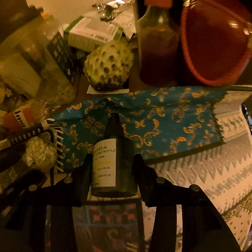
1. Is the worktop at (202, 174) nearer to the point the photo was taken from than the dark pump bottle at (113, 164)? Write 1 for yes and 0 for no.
0
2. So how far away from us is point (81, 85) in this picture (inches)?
~7.4 in
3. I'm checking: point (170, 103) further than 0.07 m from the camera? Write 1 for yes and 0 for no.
1
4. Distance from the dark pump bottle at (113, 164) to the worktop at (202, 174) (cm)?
~12.2 cm
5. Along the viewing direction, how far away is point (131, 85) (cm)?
~18.2 cm
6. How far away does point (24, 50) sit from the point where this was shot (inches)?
~3.6 in
